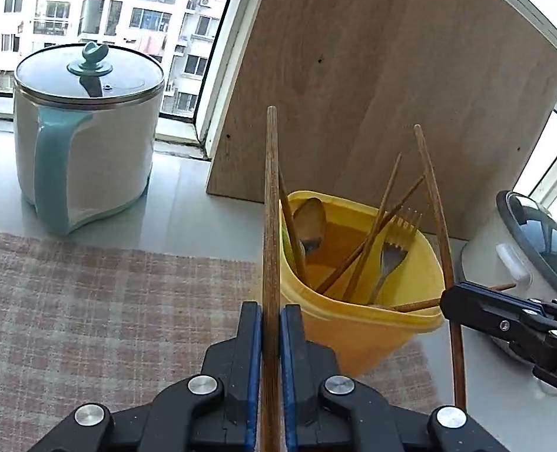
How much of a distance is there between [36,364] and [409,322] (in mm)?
289

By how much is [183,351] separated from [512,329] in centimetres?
25.9

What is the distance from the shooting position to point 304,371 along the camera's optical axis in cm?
8.5

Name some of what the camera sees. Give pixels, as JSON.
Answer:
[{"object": "wooden chopstick", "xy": [270, 228]}]

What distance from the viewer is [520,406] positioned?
14.73 inches

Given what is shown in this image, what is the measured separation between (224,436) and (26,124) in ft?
1.101

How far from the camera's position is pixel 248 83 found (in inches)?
15.78

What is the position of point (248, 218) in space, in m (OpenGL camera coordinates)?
(-0.038, 0.010, -0.468)

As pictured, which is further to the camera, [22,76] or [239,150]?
[239,150]

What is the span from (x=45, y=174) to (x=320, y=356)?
27.2cm

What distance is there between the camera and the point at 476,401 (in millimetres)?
362

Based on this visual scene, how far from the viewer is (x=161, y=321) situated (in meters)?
0.313

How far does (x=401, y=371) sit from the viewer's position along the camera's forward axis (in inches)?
14.29

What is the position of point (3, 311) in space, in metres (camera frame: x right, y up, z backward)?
(-0.245, -0.078, -0.250)

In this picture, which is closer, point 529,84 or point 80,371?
point 80,371

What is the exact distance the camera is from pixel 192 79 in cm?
50.6

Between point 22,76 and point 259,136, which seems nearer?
point 22,76

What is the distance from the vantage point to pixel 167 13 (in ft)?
1.406
